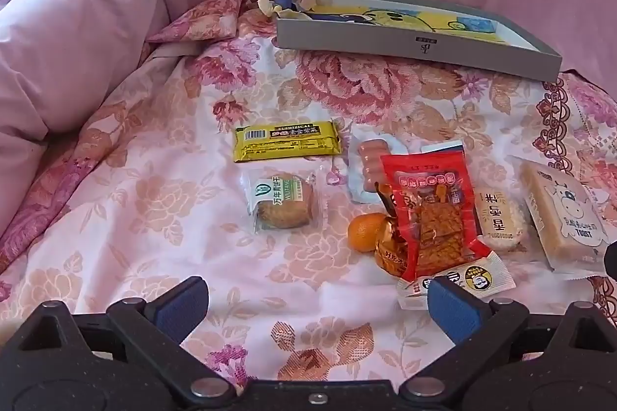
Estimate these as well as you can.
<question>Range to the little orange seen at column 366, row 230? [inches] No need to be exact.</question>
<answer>approximately 11 inches</answer>
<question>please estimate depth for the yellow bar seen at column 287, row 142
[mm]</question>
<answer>approximately 372 millimetres</answer>
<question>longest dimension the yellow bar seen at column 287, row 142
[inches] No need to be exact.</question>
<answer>approximately 4 inches</answer>
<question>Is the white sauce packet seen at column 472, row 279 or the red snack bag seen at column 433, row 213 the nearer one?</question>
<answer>the white sauce packet</answer>
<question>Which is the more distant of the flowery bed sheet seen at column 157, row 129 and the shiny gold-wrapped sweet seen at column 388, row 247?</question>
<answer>the flowery bed sheet</answer>
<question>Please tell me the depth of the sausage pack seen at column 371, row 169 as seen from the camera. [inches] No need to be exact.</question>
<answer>approximately 14 inches</answer>
